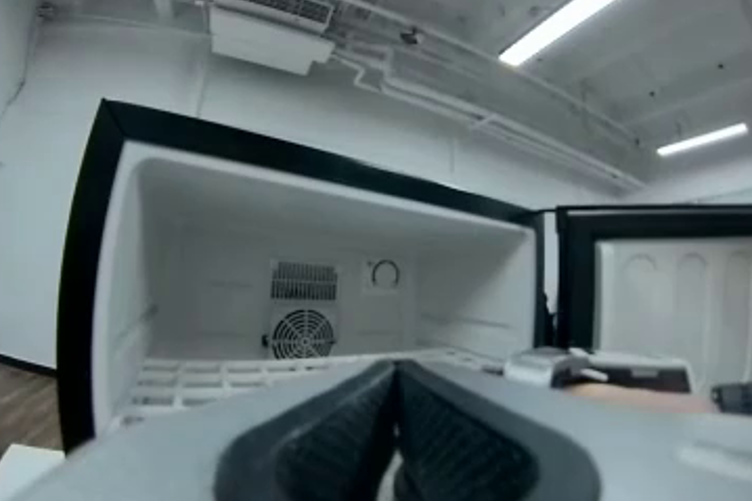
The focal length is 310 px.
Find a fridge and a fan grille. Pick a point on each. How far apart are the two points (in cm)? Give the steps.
Fridge: at (233, 263), depth ~ 35.9 cm
Fan grille: at (302, 332), depth ~ 38.7 cm
Gap across the image ~ 12.2 cm
Depth gap = 38.7 - 35.9 = 2.8 cm
Distance = sqrt(gap across the image**2 + depth gap**2) = sqrt(12.2**2 + 2.8**2) = 12.5 cm
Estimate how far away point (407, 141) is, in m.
3.250
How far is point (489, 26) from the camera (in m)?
2.739
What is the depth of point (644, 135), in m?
4.055
